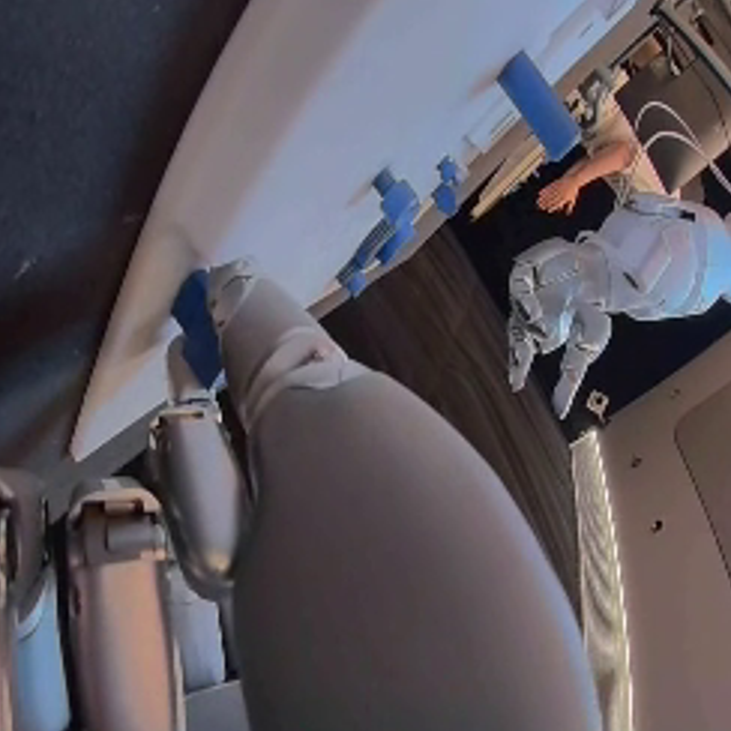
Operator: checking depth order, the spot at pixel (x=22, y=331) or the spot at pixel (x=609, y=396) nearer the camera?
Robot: spot at pixel (x=22, y=331)
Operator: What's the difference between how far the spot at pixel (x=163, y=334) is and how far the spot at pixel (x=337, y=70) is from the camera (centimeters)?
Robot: 5.6
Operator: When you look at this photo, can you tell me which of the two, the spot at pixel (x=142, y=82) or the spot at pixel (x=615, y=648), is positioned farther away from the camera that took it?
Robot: spot at pixel (x=615, y=648)
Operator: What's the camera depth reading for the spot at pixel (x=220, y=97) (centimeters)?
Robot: 7.6
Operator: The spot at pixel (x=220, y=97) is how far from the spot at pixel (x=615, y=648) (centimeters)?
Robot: 212.0
